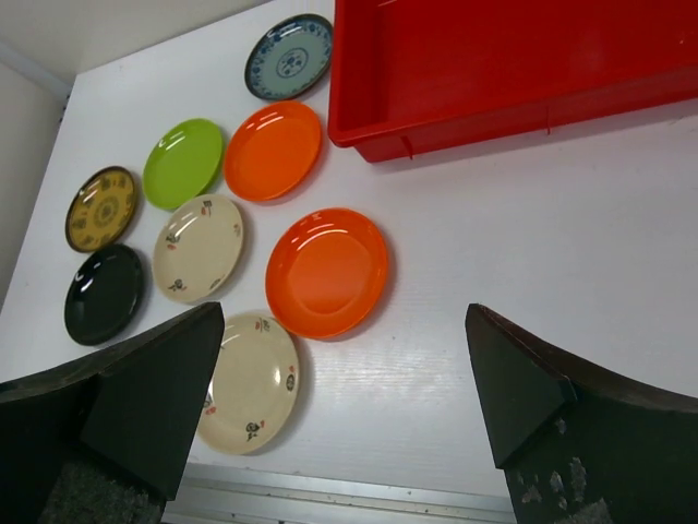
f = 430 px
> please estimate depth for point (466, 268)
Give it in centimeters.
Point (466, 268) has a depth from the camera of 42.8 centimeters.
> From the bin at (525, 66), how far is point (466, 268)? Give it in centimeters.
A string stretched from the bin at (525, 66) to point (466, 268) would measure 23.9 centimeters.
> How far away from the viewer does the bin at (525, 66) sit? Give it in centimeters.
The bin at (525, 66) sits 47.0 centimeters from the camera.
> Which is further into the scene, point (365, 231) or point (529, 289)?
Of point (365, 231) and point (529, 289), the camera is farther from point (365, 231).
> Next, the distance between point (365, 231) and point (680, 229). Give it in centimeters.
Measured in 3D, the distance from point (365, 231) to point (680, 229) is 29.1 centimeters.
